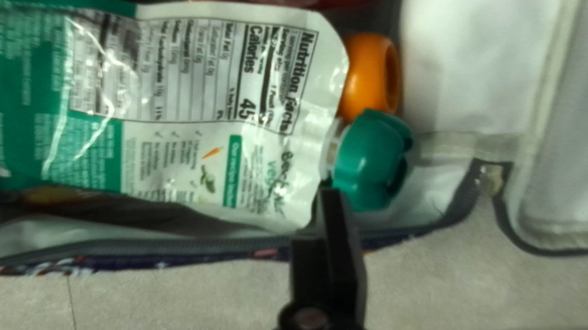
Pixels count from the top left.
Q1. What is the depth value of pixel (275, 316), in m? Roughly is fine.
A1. 0.31m

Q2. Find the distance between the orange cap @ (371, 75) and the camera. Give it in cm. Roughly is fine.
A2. 20cm

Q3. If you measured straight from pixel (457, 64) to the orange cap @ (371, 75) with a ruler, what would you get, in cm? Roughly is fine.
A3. 4cm

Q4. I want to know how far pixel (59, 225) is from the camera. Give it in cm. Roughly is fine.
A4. 20cm

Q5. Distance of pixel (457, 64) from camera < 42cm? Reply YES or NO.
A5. YES

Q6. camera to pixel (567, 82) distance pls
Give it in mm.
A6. 221mm

